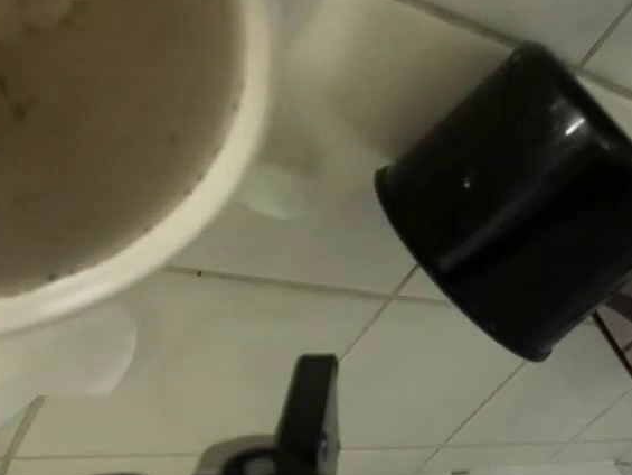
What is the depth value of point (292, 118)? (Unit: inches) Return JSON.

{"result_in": 9.5}

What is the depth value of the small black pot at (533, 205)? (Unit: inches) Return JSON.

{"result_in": 8.0}

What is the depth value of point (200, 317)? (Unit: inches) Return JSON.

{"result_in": 11.8}

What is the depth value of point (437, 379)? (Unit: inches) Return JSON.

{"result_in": 15.4}

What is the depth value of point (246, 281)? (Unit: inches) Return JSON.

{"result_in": 11.5}

